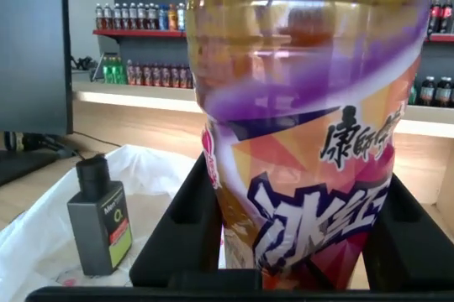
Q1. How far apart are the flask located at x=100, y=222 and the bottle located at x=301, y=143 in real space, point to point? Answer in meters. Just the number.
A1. 0.317

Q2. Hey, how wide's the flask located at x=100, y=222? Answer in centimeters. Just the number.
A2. 6.6

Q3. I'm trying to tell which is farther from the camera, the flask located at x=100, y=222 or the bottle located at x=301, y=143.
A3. flask

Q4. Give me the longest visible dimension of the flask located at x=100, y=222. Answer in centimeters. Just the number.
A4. 13.9

